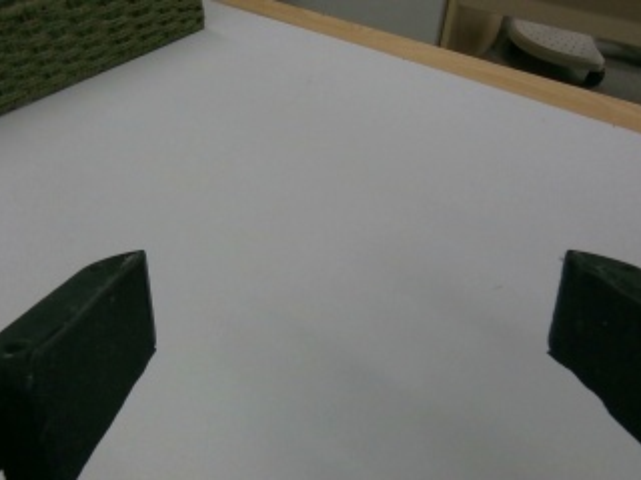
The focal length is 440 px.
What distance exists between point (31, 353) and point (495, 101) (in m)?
0.41

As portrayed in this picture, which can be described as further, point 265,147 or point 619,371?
point 265,147

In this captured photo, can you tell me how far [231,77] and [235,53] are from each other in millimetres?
54

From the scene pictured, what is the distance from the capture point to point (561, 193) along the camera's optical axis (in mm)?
303

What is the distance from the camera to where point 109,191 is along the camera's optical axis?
30.0cm

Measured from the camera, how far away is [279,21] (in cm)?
54.5

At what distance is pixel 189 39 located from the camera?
47.8 centimetres

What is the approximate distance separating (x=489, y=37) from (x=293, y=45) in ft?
5.12

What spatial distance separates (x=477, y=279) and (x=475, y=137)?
5.80 inches

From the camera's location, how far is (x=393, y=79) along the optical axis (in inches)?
16.26

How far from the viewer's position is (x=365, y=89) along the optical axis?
1.308 feet

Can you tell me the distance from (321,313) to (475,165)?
17.4 centimetres

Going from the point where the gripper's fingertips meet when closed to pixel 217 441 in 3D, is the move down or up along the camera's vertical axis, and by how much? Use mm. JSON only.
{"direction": "down", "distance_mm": 81}

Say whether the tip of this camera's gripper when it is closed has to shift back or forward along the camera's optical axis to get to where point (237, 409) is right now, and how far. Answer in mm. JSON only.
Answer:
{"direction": "forward", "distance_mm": 85}

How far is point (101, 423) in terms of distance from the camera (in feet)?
0.24

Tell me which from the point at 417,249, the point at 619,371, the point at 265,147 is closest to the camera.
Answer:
the point at 619,371

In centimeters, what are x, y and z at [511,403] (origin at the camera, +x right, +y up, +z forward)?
(8.8, -7.5, 20.1)

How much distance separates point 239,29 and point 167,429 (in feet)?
1.47

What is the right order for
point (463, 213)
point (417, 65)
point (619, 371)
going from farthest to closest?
point (417, 65)
point (463, 213)
point (619, 371)

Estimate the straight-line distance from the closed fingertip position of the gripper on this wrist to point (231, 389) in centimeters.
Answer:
12.2

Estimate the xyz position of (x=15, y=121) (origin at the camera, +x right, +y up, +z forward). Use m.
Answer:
(-0.260, 0.101, 0.362)

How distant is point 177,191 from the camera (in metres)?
0.30

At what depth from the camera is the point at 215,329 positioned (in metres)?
0.23

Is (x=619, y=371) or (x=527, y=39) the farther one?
(x=527, y=39)

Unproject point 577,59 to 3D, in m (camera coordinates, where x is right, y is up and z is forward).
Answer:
(0.918, 0.648, 1.561)

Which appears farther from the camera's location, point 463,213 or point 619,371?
point 463,213

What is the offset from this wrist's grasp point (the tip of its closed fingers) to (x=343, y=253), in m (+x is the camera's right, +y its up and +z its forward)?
(0.007, -0.001, 0.152)
